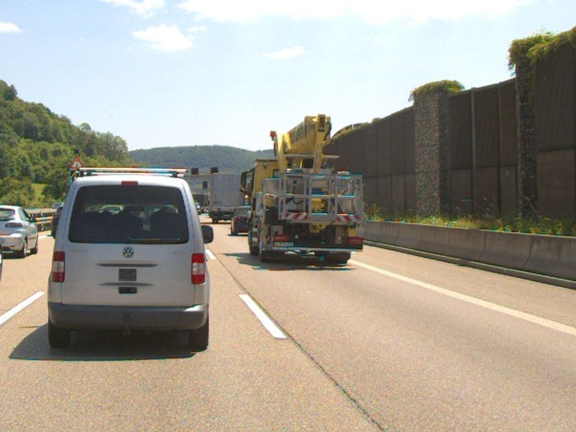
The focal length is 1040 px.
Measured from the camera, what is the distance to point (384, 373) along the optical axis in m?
9.88

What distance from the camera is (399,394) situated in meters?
8.71

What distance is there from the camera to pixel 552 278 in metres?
22.6

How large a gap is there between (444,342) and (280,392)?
3.96 metres

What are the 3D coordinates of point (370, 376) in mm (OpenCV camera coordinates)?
(732, 1381, 9534)

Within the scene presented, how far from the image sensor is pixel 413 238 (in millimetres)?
36347

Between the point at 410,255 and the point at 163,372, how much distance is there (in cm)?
2397

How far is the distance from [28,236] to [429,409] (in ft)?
72.0

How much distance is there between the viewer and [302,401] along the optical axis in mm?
8201

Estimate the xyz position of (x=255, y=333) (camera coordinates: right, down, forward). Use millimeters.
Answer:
(-398, 1347, 12545)

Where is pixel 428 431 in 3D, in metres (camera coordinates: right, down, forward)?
(0.95, 1.39, 7.24)

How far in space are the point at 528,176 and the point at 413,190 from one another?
599 inches

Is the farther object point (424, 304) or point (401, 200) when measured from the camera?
point (401, 200)

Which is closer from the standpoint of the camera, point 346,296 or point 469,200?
point 346,296

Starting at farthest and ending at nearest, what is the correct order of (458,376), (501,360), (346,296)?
(346,296) → (501,360) → (458,376)

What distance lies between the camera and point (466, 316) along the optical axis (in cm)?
1518

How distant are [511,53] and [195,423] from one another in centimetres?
2558

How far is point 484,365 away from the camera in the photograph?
410 inches

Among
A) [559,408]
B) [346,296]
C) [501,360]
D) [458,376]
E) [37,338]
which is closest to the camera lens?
[559,408]

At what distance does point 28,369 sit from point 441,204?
34.0 meters

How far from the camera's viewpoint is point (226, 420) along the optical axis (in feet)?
24.6

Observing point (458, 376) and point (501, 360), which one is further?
point (501, 360)

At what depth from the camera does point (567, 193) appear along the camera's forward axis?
28411mm
